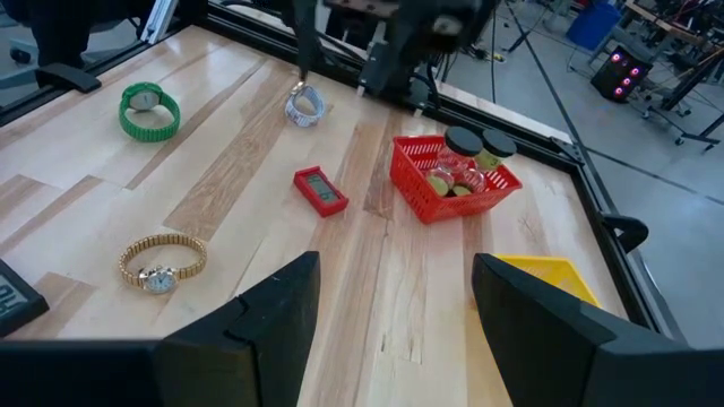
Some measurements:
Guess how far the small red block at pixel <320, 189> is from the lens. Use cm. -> Looking through the camera, the small red block at pixel <320, 189> is about 42 cm away.
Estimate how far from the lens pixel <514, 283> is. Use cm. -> From the viewpoint of this photo, pixel <514, 283> is 8 cm away.
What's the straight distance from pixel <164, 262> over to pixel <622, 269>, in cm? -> The distance separating pixel <164, 262> and pixel <622, 269> is roughly 56 cm.
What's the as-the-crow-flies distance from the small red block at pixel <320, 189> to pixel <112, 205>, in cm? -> The distance of the small red block at pixel <320, 189> from pixel <112, 205> is about 20 cm.
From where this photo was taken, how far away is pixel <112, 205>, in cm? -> Pixel <112, 205> is at a depth of 34 cm.
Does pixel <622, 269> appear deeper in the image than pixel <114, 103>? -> Yes.
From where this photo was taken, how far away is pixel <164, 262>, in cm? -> The distance from the camera to pixel <164, 262> is 31 cm.
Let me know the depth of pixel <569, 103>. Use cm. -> As far as I can tell, pixel <569, 103> is 387 cm from the camera.
